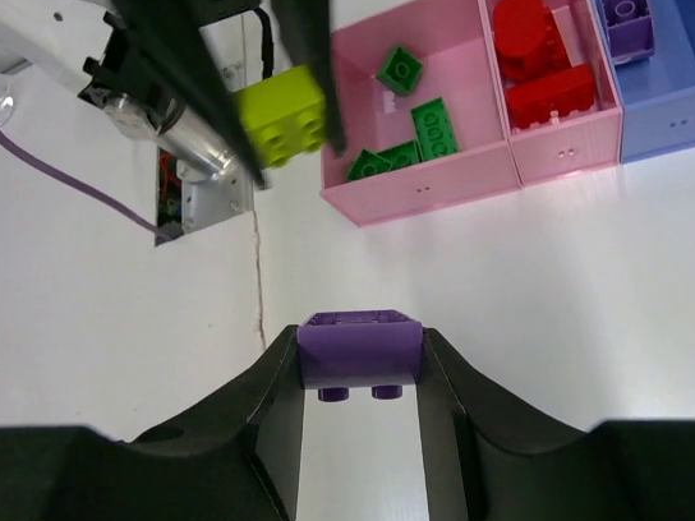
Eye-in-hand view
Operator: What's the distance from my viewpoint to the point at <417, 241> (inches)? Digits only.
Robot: 17.1
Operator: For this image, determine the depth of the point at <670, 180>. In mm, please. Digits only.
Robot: 359
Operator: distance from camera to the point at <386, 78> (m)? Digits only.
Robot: 0.465
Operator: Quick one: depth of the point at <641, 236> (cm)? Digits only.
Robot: 35.6
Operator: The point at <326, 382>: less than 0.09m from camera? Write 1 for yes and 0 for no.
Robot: 0
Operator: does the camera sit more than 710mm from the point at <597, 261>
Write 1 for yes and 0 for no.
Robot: 0
